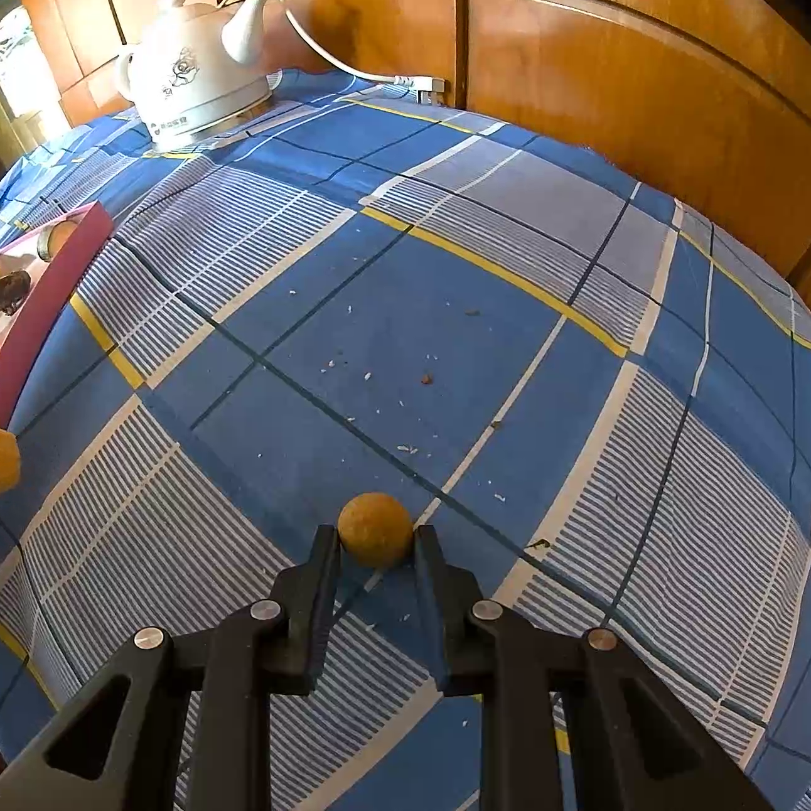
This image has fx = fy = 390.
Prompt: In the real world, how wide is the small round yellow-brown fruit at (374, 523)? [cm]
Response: 2.4 cm.

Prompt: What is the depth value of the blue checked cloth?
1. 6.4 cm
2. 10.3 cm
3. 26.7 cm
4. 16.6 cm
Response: 4.

